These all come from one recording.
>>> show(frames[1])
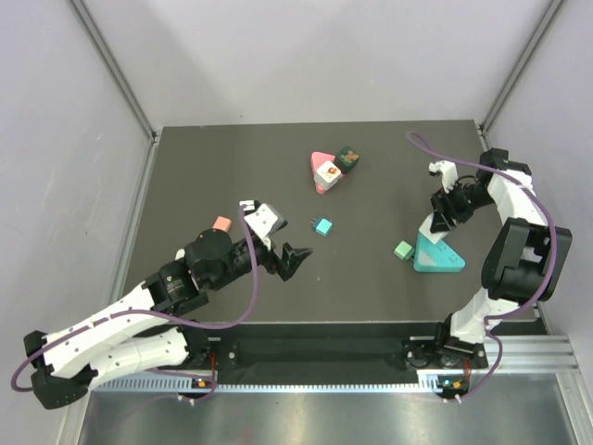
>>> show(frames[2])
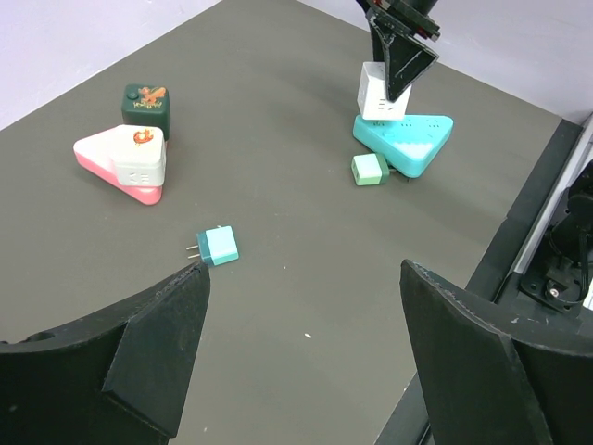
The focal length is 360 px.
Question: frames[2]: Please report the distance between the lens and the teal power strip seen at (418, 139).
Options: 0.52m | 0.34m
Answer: 0.52m

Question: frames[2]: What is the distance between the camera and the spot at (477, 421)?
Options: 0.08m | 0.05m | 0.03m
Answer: 0.08m

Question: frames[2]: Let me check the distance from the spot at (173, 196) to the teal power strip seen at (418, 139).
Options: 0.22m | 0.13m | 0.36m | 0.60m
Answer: 0.36m

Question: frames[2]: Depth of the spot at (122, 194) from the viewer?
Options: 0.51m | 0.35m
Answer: 0.51m

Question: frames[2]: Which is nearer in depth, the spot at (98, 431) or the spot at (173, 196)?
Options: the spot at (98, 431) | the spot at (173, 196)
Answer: the spot at (98, 431)

